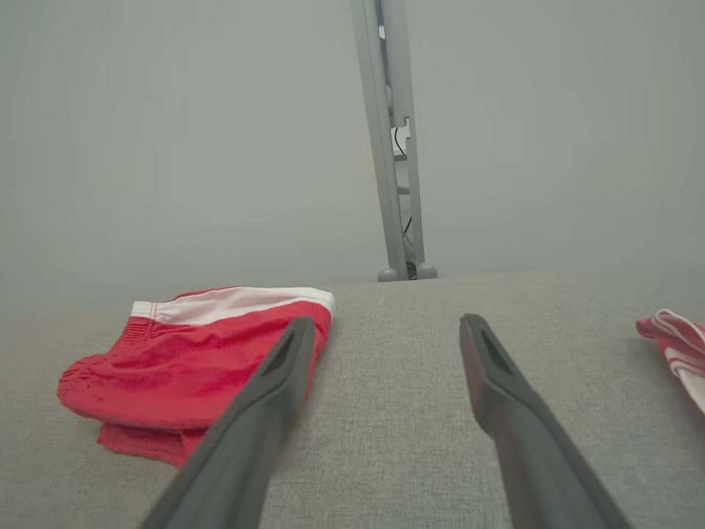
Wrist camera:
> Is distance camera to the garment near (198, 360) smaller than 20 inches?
yes
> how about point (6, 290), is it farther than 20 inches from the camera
yes
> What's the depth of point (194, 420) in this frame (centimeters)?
~19.9 centimeters
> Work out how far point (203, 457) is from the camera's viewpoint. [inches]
~2.4 inches
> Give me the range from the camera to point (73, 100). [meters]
~0.637 meters
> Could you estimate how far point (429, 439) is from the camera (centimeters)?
~19.1 centimeters
